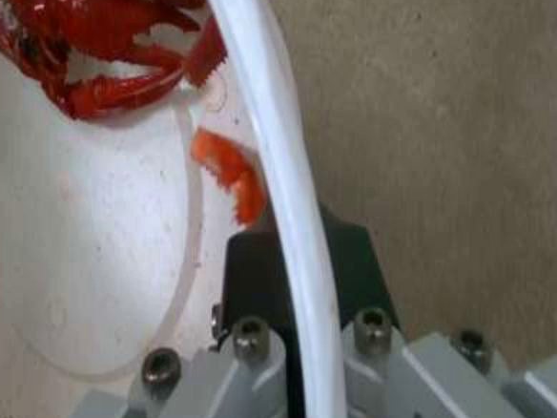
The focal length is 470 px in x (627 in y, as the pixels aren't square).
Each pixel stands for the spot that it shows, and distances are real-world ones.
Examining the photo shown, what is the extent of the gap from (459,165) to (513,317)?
174mm

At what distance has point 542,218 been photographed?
2.088 feet

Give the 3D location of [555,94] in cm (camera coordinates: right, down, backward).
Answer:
(35.2, -11.0, -60.6)

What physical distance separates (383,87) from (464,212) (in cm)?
17.5

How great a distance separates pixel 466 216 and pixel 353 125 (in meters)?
0.188

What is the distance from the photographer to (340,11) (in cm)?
69.8

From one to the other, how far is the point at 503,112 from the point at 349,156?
21.4 centimetres

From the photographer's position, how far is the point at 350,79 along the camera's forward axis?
708mm

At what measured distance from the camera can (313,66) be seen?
2.385 ft

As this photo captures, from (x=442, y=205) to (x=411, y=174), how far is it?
54mm

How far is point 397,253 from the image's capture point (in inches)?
28.41

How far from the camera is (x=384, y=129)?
0.699 m

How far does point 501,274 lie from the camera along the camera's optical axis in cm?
66.8

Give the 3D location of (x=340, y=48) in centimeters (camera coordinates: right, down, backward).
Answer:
(9.3, -18.3, -70.6)

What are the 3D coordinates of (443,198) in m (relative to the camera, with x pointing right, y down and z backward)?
(0.236, -0.012, -0.681)

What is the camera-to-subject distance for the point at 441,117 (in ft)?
2.184

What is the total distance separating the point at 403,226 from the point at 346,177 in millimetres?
102

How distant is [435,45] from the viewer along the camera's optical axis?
653mm
